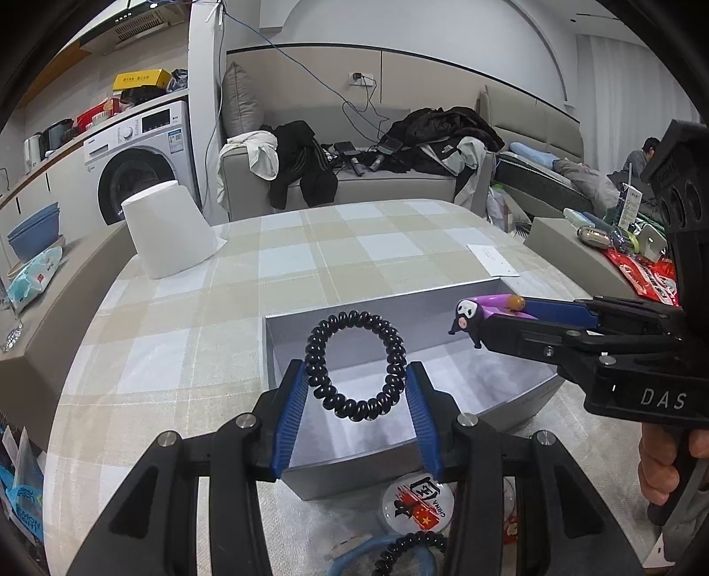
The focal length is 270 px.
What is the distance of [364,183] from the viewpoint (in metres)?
1.086

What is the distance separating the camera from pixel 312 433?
16.2cm

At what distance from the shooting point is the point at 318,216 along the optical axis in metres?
0.469

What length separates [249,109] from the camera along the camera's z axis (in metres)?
1.014

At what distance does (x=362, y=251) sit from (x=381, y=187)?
881mm

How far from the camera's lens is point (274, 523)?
0.113m

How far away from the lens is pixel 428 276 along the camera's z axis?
1.038 ft

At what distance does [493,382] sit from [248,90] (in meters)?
1.471

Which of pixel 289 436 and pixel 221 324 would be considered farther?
pixel 221 324

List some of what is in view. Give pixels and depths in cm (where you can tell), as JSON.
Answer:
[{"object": "black coiled hair tie", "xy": [356, 366]}, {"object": "grey open box", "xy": [381, 305], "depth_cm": 18.0}, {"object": "round badge", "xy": [419, 501], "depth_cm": 12.1}, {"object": "white paper roll", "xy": [166, 230], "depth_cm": 29.0}]

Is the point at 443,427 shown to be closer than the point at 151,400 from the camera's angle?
Yes

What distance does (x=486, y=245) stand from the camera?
0.392 metres

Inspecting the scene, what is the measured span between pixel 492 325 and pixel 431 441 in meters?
0.072

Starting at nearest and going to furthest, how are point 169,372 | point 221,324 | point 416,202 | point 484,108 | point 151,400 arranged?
point 151,400, point 169,372, point 221,324, point 416,202, point 484,108

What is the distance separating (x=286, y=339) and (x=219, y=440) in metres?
0.112

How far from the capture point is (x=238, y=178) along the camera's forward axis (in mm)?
925

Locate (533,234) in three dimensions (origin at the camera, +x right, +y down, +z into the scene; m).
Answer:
(0.323, -0.124, 0.405)

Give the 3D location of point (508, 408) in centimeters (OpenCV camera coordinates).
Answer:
(7.9, 5.5, 11.7)
